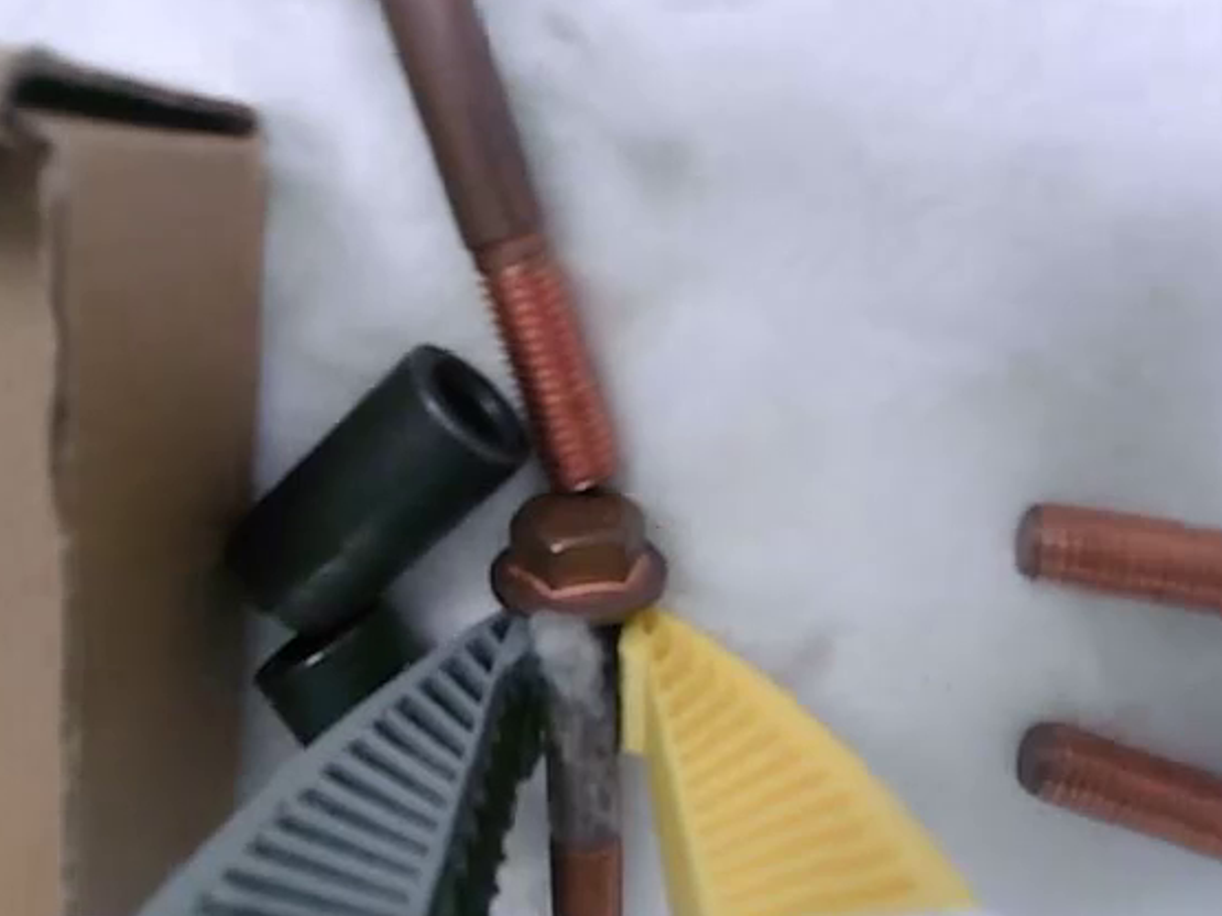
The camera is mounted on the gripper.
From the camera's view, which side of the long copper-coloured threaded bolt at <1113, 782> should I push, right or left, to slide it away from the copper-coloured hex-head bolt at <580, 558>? left
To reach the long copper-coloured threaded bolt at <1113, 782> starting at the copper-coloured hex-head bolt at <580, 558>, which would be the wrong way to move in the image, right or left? left
